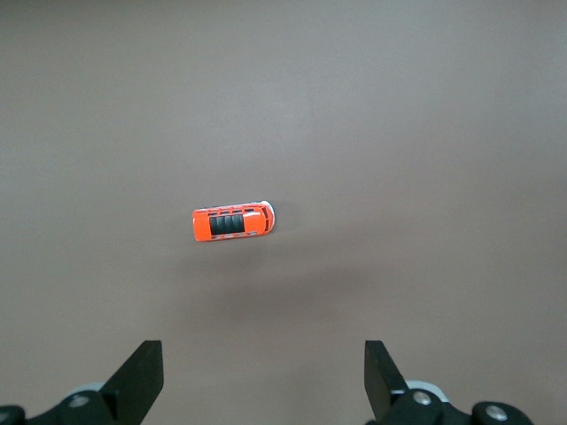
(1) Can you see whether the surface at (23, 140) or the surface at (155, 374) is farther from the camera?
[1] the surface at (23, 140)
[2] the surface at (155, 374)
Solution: 1
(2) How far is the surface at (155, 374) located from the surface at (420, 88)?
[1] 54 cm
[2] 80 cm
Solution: 1
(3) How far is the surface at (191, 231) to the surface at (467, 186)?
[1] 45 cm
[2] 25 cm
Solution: 1
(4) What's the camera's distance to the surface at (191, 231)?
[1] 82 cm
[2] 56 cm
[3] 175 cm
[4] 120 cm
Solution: 2
